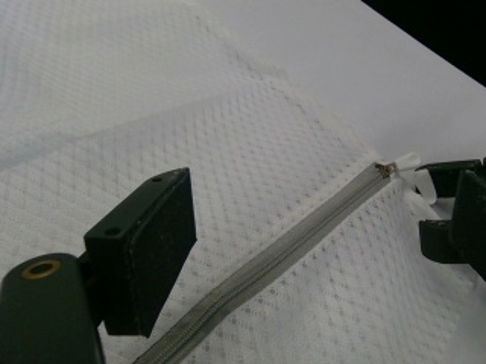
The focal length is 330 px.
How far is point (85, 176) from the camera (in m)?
0.162
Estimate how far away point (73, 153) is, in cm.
16.7
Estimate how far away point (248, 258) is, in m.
0.159
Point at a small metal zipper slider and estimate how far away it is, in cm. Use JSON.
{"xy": [385, 169], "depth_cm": 21.9}
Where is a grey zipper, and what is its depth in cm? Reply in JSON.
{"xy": [272, 263], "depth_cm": 16.0}
